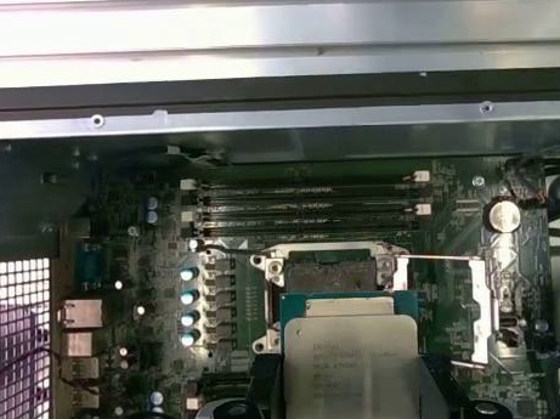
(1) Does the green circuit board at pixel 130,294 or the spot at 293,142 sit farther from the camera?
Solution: green circuit board at pixel 130,294
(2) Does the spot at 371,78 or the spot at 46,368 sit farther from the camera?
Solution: spot at 46,368
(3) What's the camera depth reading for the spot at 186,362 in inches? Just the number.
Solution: 12.6
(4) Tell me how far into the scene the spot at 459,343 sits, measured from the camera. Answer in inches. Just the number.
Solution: 11.9
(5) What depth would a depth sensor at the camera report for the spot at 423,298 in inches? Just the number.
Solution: 12.1
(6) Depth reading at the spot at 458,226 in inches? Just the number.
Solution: 12.0
